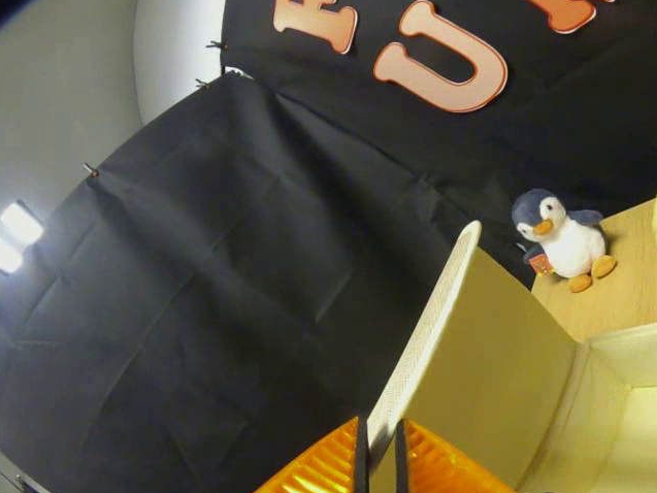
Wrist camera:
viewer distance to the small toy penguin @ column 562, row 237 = 20 inches.
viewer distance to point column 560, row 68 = 19 inches.
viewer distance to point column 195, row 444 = 30 inches.
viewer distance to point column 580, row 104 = 20 inches.
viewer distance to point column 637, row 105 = 16 inches.
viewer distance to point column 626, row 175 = 21 inches.
